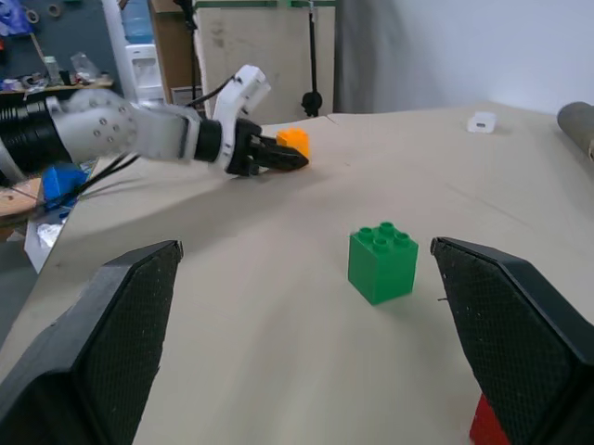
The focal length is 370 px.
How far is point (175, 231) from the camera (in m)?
0.33
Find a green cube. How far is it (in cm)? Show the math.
Position in the image: (382, 263)
Opposite edges: (348, 261), (414, 265)
Size in pixels = sqrt((414 - 348)**2 + (265 - 261)**2) = 66 px
True size ~ 4.3 cm
Distance from the camera = focal length * true size / size in pixels = 370 * 4.3 / 66 = 24.1 cm
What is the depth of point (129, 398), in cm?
6.9
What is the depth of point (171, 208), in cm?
37.9
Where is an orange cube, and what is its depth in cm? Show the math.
Position in the image: (294, 142)
Opposite edges: (279, 130), (309, 146)
Size in pixels = sqrt((309 - 279)**2 + (146 - 130)**2) = 34 px
True size ~ 4.4 cm
Distance from the camera = focal length * true size / size in pixels = 370 * 4.4 / 34 = 47.9 cm
